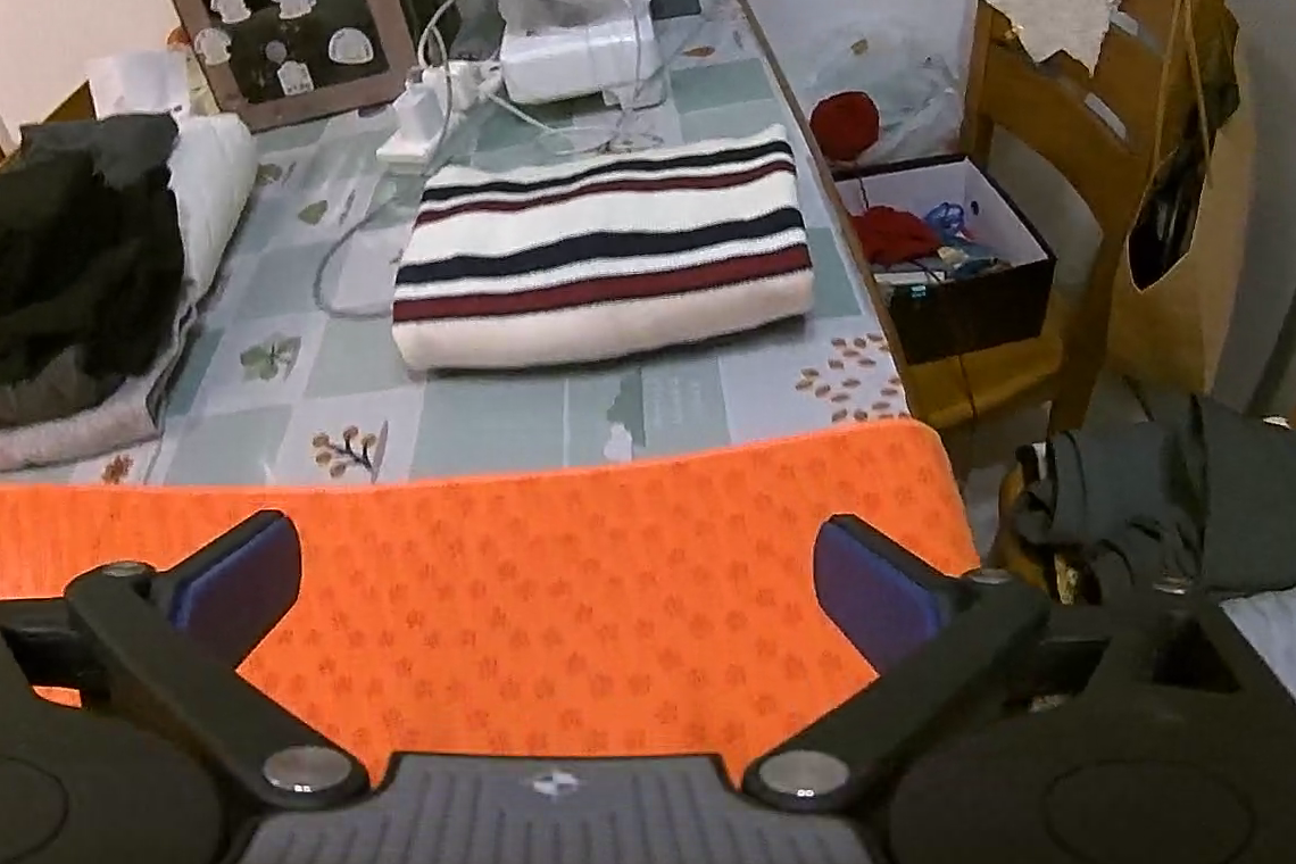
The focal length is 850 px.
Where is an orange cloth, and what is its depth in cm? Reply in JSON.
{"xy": [633, 609], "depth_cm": 40.7}
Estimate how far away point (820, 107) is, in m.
1.02
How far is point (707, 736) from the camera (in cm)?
34.7
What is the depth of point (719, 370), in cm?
52.4
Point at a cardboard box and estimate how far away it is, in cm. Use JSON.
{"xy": [955, 317], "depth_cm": 88.0}
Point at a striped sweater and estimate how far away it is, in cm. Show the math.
Location: (601, 256)
Endpoints: (397, 280), (803, 228)
Apparent span = √((803 - 397)² + (280 - 228)²) = 409 px
Physical span ≈ 27.2 cm
Depth = focal length × physical span / apparent span = 850 × 27.2 / 409 = 56.5 cm
